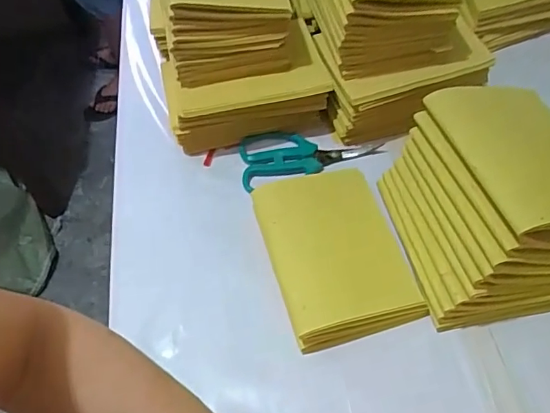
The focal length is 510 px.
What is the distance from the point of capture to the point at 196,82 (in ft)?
1.786

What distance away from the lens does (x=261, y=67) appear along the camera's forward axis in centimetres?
54.3

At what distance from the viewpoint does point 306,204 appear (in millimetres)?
503

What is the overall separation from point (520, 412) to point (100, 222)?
4.766 feet

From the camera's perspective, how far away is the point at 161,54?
62.5 cm

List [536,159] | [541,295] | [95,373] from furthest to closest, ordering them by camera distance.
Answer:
[541,295]
[536,159]
[95,373]

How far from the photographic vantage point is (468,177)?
0.404 metres

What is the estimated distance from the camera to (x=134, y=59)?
0.640 metres

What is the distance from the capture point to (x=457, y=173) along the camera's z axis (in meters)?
0.417

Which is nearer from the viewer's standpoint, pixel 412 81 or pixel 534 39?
pixel 412 81

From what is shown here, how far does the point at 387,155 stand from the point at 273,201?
0.489 feet

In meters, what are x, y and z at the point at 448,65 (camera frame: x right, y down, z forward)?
(0.181, -0.147, 0.536)

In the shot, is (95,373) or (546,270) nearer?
(95,373)

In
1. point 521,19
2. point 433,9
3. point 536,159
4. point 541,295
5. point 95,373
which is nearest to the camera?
point 95,373

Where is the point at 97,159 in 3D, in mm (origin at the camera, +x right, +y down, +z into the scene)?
(-620, -166, 1799)

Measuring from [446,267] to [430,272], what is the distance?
19 millimetres

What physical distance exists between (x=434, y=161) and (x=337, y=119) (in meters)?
0.165

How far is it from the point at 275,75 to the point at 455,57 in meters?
0.188

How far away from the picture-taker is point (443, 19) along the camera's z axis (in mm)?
500

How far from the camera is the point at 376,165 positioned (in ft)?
1.845

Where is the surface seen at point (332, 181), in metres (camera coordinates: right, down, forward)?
(0.058, -0.025, 0.520)

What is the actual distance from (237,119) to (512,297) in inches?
12.38

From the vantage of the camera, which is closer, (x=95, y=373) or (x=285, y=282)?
(x=95, y=373)
